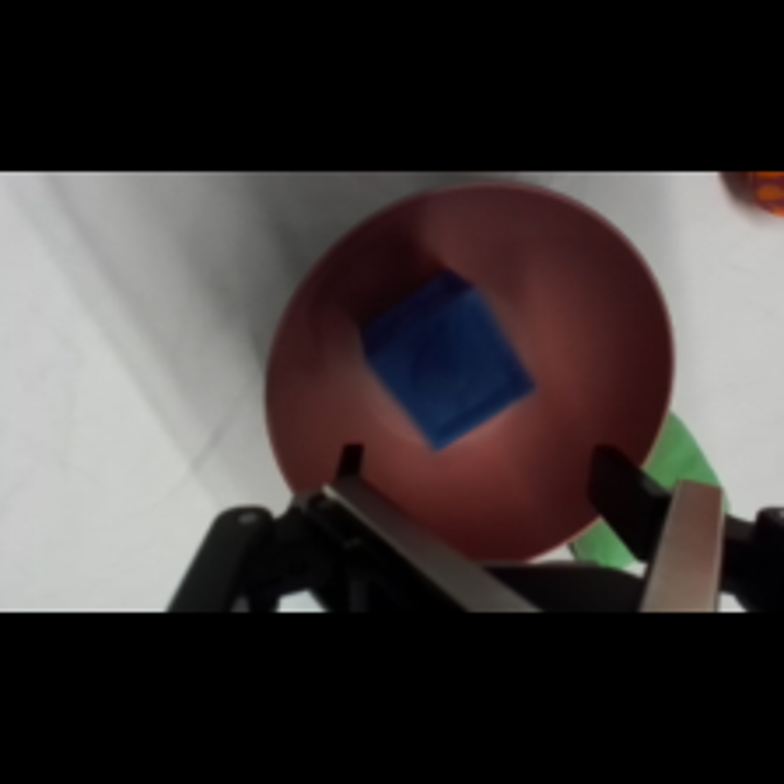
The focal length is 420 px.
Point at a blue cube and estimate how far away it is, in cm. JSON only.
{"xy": [442, 351], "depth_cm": 18.0}
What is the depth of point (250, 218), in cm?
20.2
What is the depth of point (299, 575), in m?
0.10
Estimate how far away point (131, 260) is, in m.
0.20
